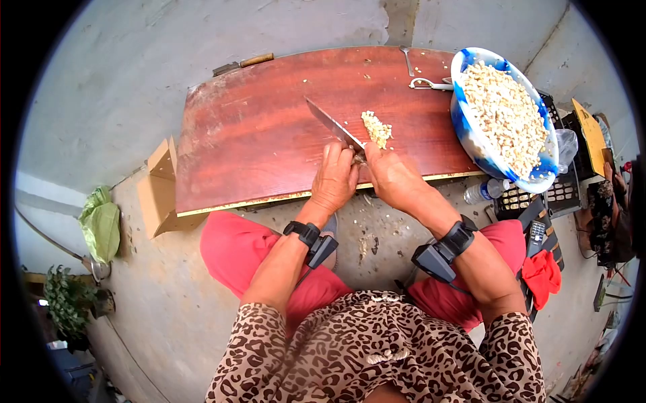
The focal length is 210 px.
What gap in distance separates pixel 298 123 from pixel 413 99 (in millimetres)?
283

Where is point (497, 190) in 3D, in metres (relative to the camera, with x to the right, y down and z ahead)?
(0.545, -0.055, 0.513)

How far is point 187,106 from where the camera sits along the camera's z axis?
44.9 cm

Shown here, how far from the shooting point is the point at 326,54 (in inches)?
17.51

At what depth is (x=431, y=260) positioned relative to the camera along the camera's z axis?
0.824 ft

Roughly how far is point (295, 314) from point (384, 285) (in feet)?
1.264

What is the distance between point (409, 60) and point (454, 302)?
592 mm

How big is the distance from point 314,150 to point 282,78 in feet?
0.753

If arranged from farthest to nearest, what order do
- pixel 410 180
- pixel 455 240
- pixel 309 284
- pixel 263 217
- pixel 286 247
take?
pixel 263 217 > pixel 309 284 > pixel 286 247 > pixel 410 180 > pixel 455 240

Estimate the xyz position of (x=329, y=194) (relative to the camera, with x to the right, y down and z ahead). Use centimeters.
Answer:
(-0.3, -2.3, 36.8)

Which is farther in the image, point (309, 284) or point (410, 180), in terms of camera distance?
point (309, 284)

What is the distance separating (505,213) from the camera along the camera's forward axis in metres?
0.609

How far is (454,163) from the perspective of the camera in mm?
408

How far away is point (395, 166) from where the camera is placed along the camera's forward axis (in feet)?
0.910

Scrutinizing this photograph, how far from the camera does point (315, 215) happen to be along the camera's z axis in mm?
359

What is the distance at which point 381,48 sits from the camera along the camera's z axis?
17.25 inches

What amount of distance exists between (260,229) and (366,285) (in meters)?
0.443

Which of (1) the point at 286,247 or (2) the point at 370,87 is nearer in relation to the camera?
(1) the point at 286,247

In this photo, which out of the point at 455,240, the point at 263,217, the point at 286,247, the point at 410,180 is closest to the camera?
the point at 455,240

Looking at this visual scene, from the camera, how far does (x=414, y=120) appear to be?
0.420m

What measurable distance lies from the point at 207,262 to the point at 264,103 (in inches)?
14.92

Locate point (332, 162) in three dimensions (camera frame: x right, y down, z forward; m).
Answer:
(0.003, -0.080, 0.360)
